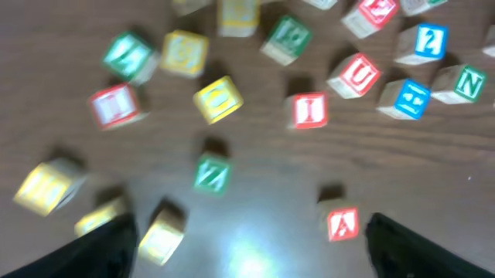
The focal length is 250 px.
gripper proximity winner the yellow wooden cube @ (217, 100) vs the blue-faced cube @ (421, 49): the yellow wooden cube
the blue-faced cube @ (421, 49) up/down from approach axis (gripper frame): 4.5 cm up
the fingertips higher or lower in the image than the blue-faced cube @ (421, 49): lower
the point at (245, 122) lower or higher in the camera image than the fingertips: higher
